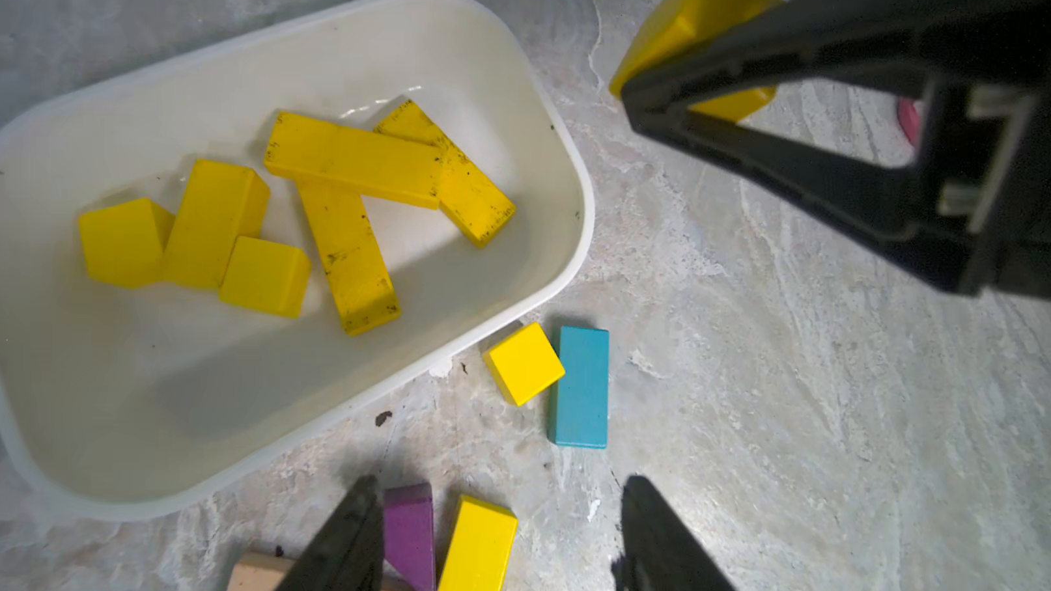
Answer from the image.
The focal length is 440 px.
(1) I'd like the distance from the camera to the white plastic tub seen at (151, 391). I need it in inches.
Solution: Around 8.5 inches.
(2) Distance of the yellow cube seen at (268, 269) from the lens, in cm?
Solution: Around 21.1 centimetres.
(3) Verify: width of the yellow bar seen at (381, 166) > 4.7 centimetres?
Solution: No.
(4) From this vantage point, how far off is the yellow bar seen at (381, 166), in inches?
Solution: Around 9.2 inches.
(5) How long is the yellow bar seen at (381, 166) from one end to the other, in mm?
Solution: Around 88 millimetres.
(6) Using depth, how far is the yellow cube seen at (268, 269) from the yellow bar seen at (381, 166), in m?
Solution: Around 0.073 metres.
